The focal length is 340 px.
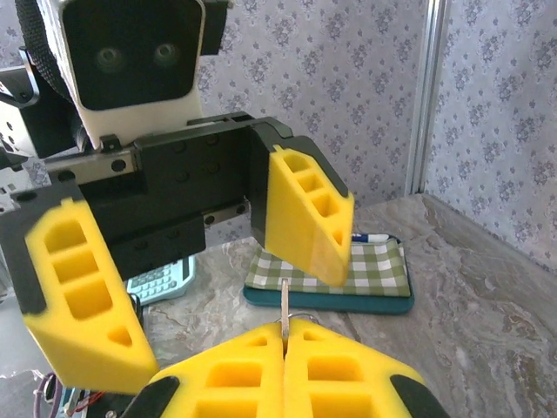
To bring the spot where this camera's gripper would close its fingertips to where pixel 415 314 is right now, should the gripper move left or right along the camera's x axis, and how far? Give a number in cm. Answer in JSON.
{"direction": "right", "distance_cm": 22.7}

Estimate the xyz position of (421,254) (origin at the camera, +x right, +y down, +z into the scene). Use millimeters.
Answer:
(292, 93, 697)

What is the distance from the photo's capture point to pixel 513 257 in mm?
671

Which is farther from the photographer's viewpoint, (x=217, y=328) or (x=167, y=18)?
(x=217, y=328)

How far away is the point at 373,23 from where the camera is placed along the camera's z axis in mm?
725

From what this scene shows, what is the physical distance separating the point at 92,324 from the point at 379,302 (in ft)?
1.831

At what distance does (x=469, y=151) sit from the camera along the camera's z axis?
30.24 inches

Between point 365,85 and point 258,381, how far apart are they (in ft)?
2.668

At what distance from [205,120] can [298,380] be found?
5.22 inches

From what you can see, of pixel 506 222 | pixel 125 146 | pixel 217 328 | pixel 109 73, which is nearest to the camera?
pixel 109 73

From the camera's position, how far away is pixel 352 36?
0.724 metres

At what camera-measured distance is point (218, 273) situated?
70.4 cm

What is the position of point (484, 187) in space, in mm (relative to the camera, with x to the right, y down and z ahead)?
(456, -48, 751)

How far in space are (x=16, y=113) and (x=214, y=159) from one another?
0.142 metres

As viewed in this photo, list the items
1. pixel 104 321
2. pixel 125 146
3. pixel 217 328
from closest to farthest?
pixel 104 321 < pixel 125 146 < pixel 217 328

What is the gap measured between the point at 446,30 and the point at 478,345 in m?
0.654

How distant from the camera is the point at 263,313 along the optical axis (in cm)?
60.1

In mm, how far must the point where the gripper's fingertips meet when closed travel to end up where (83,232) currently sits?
71

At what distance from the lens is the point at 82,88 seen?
117 millimetres

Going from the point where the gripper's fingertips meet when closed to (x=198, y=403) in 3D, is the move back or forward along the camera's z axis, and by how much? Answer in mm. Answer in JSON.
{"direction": "back", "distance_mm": 35}

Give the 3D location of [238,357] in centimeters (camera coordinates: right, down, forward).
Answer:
(-0.9, 3.1, 7.1)

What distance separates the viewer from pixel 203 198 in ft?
0.557

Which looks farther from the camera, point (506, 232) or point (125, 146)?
point (506, 232)

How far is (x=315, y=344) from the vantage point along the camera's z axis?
0.243 ft

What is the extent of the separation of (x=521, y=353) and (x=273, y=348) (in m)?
0.577

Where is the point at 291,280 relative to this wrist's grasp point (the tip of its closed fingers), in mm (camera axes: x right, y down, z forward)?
(21, 102, 560)

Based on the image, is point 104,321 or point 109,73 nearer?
point 104,321
